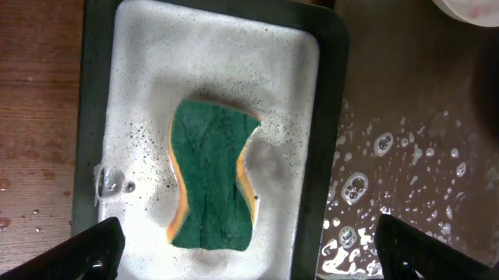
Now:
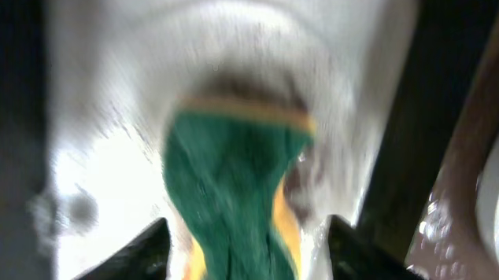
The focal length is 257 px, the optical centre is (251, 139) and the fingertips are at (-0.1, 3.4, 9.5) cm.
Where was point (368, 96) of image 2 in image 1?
[296, 106]
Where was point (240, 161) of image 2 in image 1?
[218, 131]
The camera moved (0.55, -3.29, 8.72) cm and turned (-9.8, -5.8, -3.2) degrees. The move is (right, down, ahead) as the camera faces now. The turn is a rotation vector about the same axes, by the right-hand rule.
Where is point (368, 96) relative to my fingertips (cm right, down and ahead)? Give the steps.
Match in image 1: (296, 106)
Lens distortion: small
With the camera's turn undone = (296, 106) rotated by (9.8, 5.8, 3.2) degrees = (329, 62)
Shift in x = 329 - 368 = -39 px
Pixels from centre = 329 - 251 = 78 px
Depth = (focal length * move right - pixels from centre * move ahead) / shift = (257 * 0.55 - 78 * 8.72) / (-39) = (141.35 - 680.16) / (-39) = -538.81 / (-39) = 13.8 cm
Right of the camera = (x - centre x) * depth / focal length = (368 - 251) * 13.8 / 257 = 6.3 cm
Down from the camera = (y - centre y) * depth / focal length = (96 - 139) * 13.8 / 257 = -2.3 cm
From the fingertips = (right, down, depth) - fingertips = (6.3, -2.3, 13.8) - (-0.1, 3.4, 9.5) = (6.4, -5.7, 4.3) cm
If I closed now, would that point be between the fingertips? no
